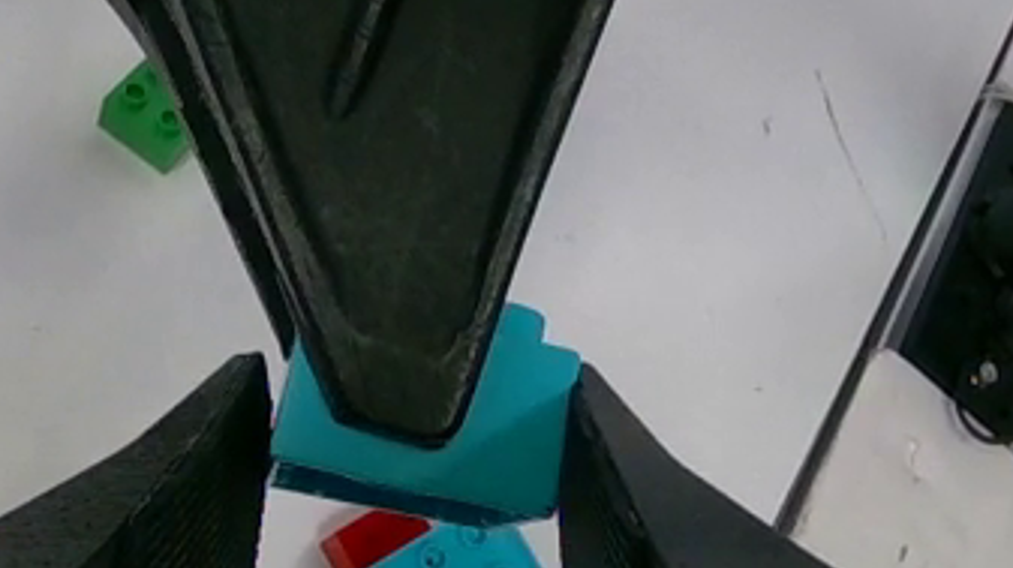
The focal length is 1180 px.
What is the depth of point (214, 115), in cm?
12.6
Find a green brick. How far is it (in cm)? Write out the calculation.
Position in the image: (139, 115)
Endpoints: (115, 88), (181, 154)
Apparent size = √((181 - 115)² + (154 - 88)²) = 93 px
Actual size ≈ 3.3 cm
Depth = focal length × actual size / apparent size = 1180 × 3.3 / 93 = 41.9 cm
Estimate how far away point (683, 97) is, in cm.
56.2
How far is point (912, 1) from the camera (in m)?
0.664
